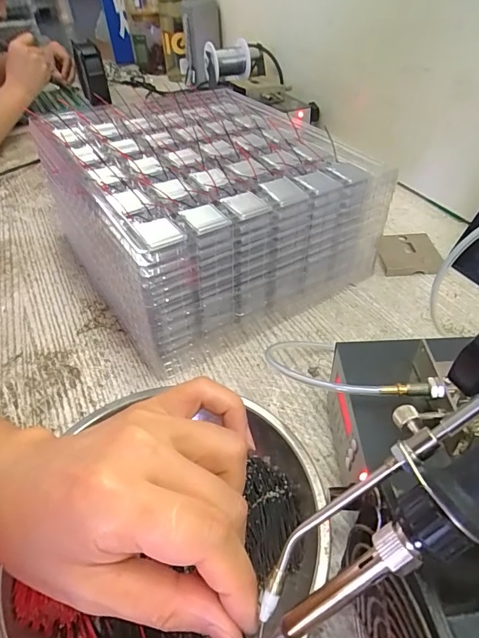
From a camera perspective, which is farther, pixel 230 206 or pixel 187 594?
pixel 230 206

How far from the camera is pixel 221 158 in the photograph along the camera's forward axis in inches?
15.91

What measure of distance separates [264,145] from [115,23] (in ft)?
3.38

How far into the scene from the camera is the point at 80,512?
0.14m

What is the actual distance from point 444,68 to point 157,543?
22.73 inches

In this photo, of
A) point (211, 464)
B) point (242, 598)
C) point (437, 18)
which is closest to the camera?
point (242, 598)

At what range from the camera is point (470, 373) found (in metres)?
0.14

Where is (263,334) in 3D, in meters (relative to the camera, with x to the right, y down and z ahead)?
(0.023, 0.014, 0.392)

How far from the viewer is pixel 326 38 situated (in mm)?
715

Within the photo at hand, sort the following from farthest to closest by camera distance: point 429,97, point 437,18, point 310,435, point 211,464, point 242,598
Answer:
point 429,97
point 437,18
point 310,435
point 211,464
point 242,598

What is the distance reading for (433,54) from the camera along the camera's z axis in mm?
477

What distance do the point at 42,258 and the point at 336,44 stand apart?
1.994ft

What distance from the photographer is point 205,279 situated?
0.34 metres

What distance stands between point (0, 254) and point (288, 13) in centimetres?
62.9

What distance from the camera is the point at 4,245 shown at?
1.723ft

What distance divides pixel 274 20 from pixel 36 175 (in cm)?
51.7

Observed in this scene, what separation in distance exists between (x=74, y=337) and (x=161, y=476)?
28.9 cm

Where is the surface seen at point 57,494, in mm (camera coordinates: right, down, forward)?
(-64, 62, 146)

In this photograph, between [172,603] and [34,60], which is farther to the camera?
[34,60]

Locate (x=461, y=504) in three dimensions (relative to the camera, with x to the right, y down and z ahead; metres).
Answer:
(0.061, 0.051, 0.112)

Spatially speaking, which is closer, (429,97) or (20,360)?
(20,360)

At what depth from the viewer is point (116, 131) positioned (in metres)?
0.44

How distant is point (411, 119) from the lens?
56.2 centimetres
